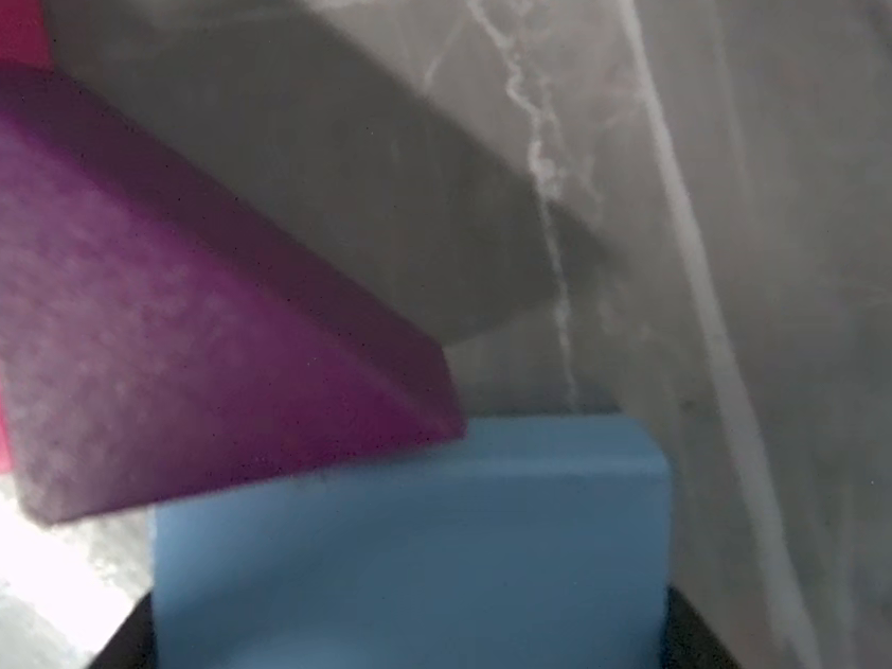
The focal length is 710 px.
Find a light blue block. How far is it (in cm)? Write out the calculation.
Pixel: (445, 576)
Endpoints: (155, 578), (668, 553)
Size in the image = sqrt((668 - 155)^2 + (578 - 553)^2) = 514 px
Actual size: about 5.7 cm
Depth = focal length * actual size / size in the image = 710 * 5.7 / 514 = 7.9 cm
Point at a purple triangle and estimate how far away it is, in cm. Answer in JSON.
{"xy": [177, 390], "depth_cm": 6.2}
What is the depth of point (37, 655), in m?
0.097
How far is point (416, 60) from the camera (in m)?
0.091
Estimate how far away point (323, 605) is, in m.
0.079
